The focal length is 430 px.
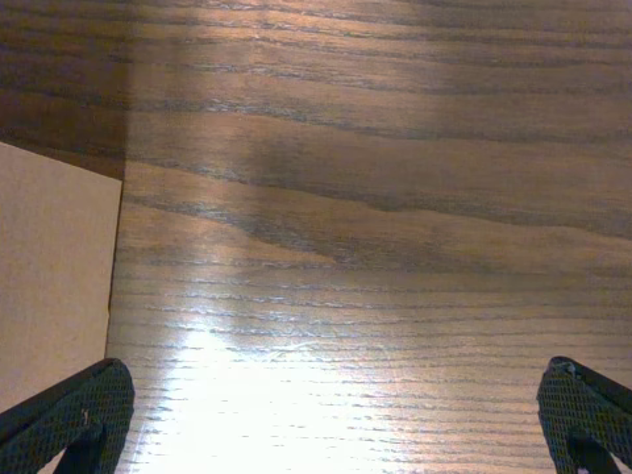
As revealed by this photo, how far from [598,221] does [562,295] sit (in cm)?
3.0

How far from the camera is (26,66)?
0.156 metres

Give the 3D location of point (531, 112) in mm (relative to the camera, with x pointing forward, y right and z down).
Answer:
(151, 78, -45)

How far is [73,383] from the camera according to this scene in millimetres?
82

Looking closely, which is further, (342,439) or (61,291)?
(342,439)

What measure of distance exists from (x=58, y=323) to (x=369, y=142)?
112mm

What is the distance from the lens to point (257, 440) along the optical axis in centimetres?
15.0

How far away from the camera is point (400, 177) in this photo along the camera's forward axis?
0.152 metres

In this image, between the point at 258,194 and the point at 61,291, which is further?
the point at 258,194

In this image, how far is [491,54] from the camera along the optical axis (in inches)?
5.99

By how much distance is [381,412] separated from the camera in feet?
0.490

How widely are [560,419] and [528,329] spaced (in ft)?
0.237

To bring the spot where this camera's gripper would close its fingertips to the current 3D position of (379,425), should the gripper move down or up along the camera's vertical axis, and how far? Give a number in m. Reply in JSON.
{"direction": "down", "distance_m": 0.032}

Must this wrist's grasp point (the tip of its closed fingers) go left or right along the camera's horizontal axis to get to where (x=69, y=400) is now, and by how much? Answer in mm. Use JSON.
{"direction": "left", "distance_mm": 48}

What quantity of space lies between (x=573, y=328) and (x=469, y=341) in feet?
0.124

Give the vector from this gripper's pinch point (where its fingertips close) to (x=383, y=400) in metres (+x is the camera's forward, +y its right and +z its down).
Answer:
(0.055, 0.021, 0.023)

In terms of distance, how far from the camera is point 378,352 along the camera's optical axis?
0.150 metres

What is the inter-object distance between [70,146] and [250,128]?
65 mm

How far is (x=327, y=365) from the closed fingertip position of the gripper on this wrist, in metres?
0.057

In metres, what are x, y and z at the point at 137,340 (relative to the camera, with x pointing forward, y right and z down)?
(0.152, -0.063, 0.036)

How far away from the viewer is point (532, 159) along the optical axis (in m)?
0.151

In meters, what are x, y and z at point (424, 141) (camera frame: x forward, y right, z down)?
(0.152, 0.039, -0.034)

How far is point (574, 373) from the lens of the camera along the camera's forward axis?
0.081 metres

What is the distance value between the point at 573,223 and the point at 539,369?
0.176ft

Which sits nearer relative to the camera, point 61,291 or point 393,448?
point 61,291
